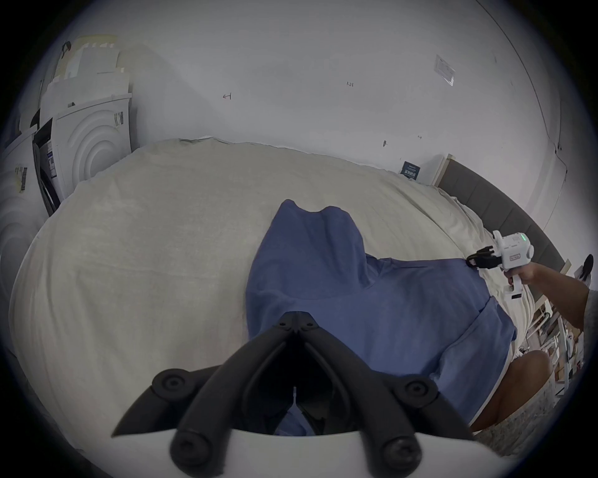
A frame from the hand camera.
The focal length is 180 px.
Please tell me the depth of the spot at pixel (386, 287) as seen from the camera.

23.5 centimetres.

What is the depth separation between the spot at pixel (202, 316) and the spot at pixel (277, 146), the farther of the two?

74.1 centimetres.

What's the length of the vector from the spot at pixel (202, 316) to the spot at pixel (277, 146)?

96.4 centimetres.

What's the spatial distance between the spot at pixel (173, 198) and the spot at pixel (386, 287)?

43.6 centimetres.

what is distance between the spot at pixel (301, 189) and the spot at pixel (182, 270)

34.1 centimetres.

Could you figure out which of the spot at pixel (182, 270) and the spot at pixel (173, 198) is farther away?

The spot at pixel (173, 198).

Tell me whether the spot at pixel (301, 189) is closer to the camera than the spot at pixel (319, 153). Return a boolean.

True

